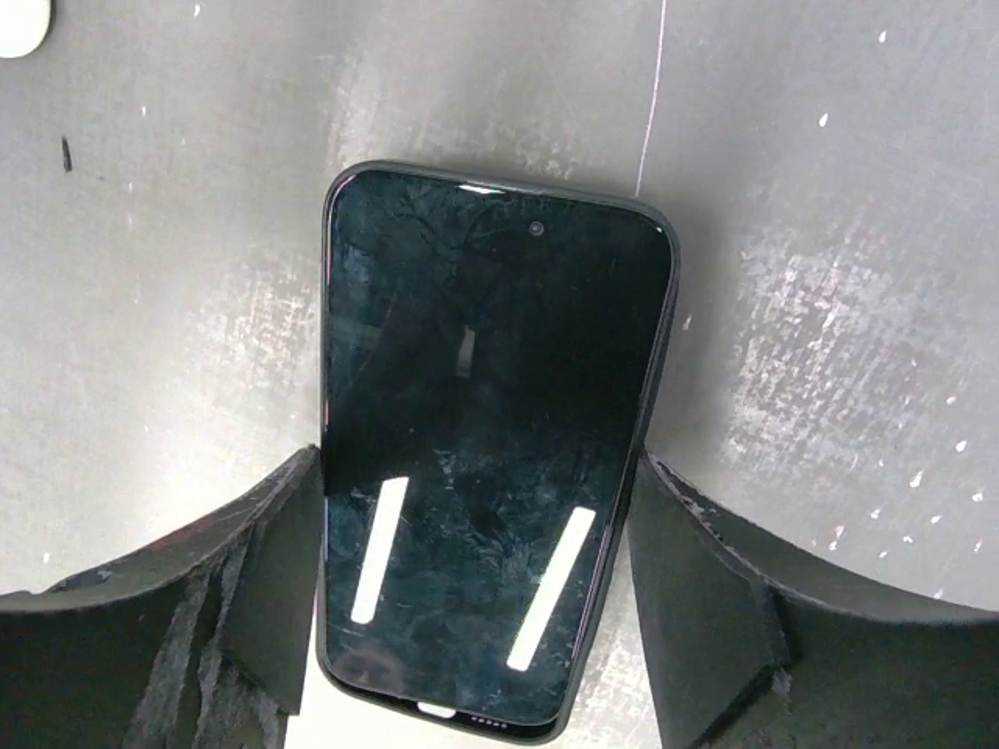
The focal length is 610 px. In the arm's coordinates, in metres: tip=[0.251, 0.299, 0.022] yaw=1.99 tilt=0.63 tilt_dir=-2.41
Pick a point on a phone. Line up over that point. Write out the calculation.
Phone: at (484, 453)
Going straight down, the gripper lands at: (483, 462)
Error right in the picture ≈ 0.003 m
Error up in the picture ≈ 0.006 m
Picture right, in the arm's axes = (cos(yaw), sin(yaw)) = (cos(1.99), sin(1.99)) = (-0.407, 0.913)
Picture up, in the arm's axes = (-sin(yaw), cos(yaw)) = (-0.913, -0.407)
Move = error right × picture right + error up × picture up = 0.003 × (-0.407, 0.913) + 0.006 × (-0.913, -0.407) = (-0.007, 0.000) m
Target = tip + move = (0.251, 0.299) + (-0.007, 0.000) = (0.244, 0.299) m
Length of the move = √((-0.007)² + 0.000²) = 0.007 m
Lined up already (within 0.02 m)? 0.007 < 0.02, so yes
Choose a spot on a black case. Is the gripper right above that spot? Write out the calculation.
Black case: at (523, 359)
Going straight down, the gripper lands at: (483, 462)
Error right in the picture ≈ 0.011 m
Error up in the picture ≈ 0.029 m
Picture right, in the arm's axes = (cos(yaw), sin(yaw)) = (cos(1.99), sin(1.99)) = (-0.407, 0.913)
Picture up, in the arm's axes = (-sin(yaw), cos(yaw)) = (-0.913, -0.407)
Move = error right × picture right + error up × picture up = 0.011 × (-0.407, 0.913) + 0.029 × (-0.913, -0.407) = (-0.031, -0.002) m
Target = tip + move = (0.251, 0.299) + (-0.031, -0.002) = (0.220, 0.297) m
Length of the move = √((-0.031)² + (-0.002)²) = 0.031 m
Lined up (within 0.02 m)? 0.031 ≥ 0.02, so no
